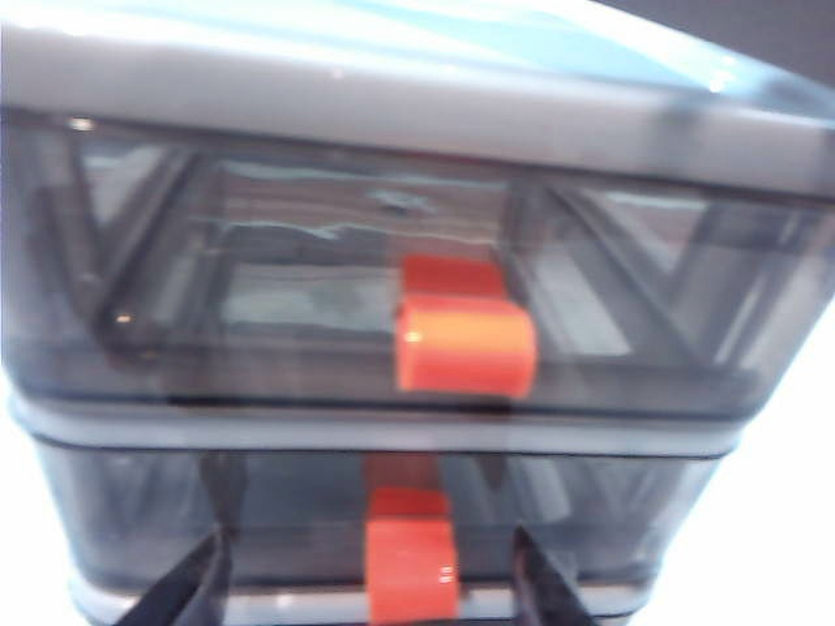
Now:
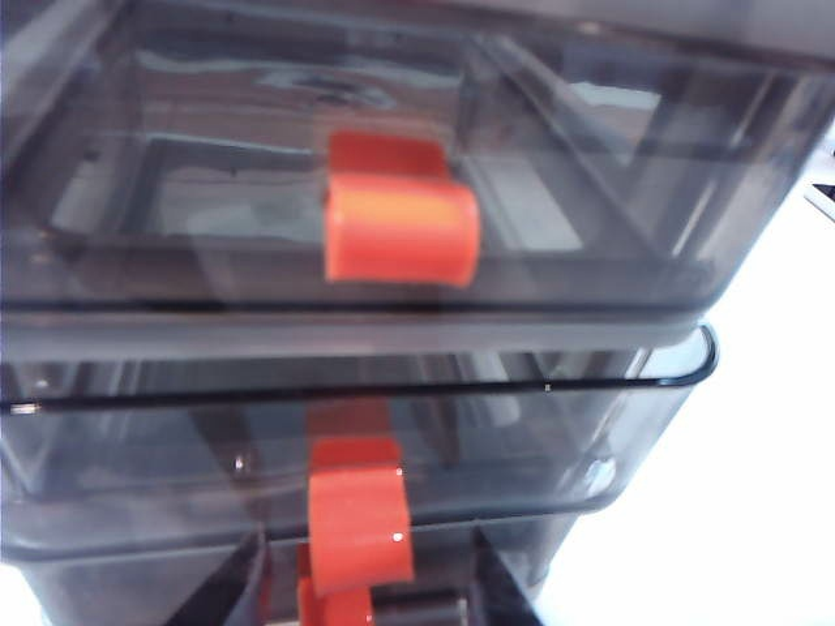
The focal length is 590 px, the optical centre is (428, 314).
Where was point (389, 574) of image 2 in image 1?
moved
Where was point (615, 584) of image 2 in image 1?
out of view
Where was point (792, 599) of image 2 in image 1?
out of view
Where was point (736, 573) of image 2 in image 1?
out of view
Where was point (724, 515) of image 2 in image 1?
out of view
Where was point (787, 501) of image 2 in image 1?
out of view
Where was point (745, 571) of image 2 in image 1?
out of view
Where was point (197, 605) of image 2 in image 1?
on the gripper
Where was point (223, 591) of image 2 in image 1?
on the gripper
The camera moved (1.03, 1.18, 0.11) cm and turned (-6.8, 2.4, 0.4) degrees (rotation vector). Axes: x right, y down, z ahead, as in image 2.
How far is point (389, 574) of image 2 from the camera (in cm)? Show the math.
In image 1: it moved, so can't triangulate
Estimated depth: about 9.1 cm
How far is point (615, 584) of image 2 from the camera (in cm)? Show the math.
In image 1: out of view, so can't triangulate
Estimated depth: about 17.5 cm
